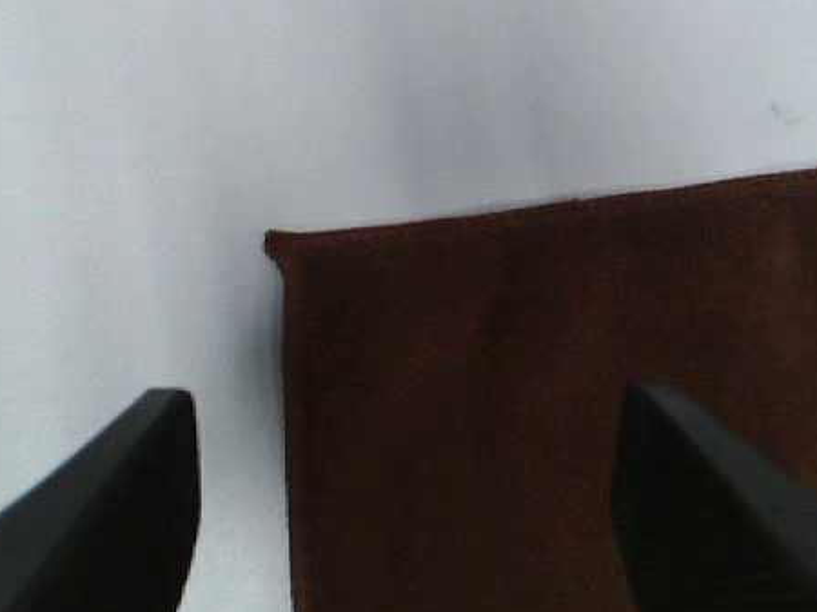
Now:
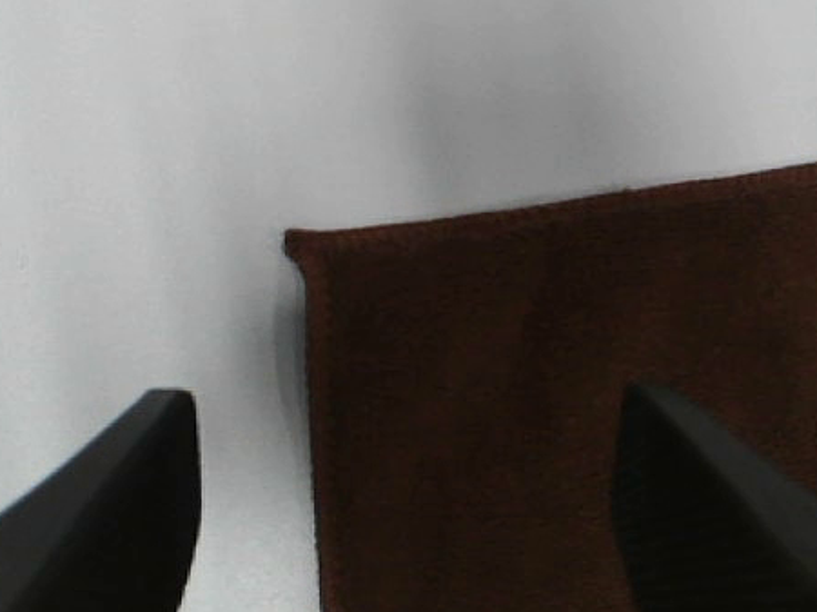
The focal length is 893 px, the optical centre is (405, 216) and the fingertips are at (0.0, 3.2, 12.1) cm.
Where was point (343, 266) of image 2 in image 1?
[318, 265]
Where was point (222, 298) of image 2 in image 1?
[208, 295]
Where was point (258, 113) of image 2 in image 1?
[246, 122]
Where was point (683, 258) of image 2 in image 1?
[625, 262]
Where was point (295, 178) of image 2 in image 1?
[278, 182]
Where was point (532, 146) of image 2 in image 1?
[494, 157]
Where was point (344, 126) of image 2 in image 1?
[323, 135]
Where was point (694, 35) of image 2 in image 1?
[640, 61]
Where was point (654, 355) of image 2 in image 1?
[599, 349]
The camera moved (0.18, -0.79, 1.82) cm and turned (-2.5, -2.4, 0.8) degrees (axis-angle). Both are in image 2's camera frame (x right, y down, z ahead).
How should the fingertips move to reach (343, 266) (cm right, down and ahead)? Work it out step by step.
Match in image 1: (318, 265)
Lens distortion: small
Without the rotation = (318, 265) rotated by (2.5, 2.4, -0.8) degrees = (356, 227)
Shift in y = 227 − 266 = -39 px
Pixels from centre = 227 − 216 = 11 px
Depth = (focal length × move down − pixels from centre × move ahead) ÷ shift = (893 × (-0.79) − 11 × 1.82) ÷ (-39) = (-705.47 − 20.02) ÷ (-39) = -725.49 ÷ (-39) = 18.6 cm
Right of the camera = (x − centre x) × depth ÷ focal length = (343 − 405) × 18.6 ÷ 893 = -1.3 cm
Down from the camera = (y − centre y) × depth ÷ focal length = (266 − 216) × 18.6 ÷ 893 = 1.0 cm
Offset = (right, down, depth) − fingertips = (-1.3, 1.0, 18.6) − (0.0, 3.2, 12.1) = (-1.3, -2.2, 6.5) cm
Between the fingers? no
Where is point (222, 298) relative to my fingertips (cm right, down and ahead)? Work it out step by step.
Match in image 1: (208, 295)
Lens distortion: small
Without the rotation = (208, 295) rotated by (2.5, 2.4, -0.8) degrees = (248, 258)
Shift in y = 258 − 298 = -40 px
Pixels from centre = 258 − 216 = 42 px
Depth = (focal length × move down − pixels from centre × move ahead) ÷ shift = (893 × (-0.79) − 42 × 1.82) ÷ (-40) = (-705.47 − 76.44) ÷ (-40) = -781.91 ÷ (-40) = 19.5 cm
Right of the camera = (x − centre x) × depth ÷ focal length = (222 − 405) × 19.5 ÷ 893 = -4.0 cm
Down from the camera = (y − centre y) × depth ÷ focal length = (298 − 216) × 19.5 ÷ 893 = 1.8 cm
Offset = (right, down, depth) − fingertips = (-4.0, 1.8, 19.5) − (0.0, 3.2, 12.1) = (-4.0, -1.4, 7.4) cm
Between the fingers? no
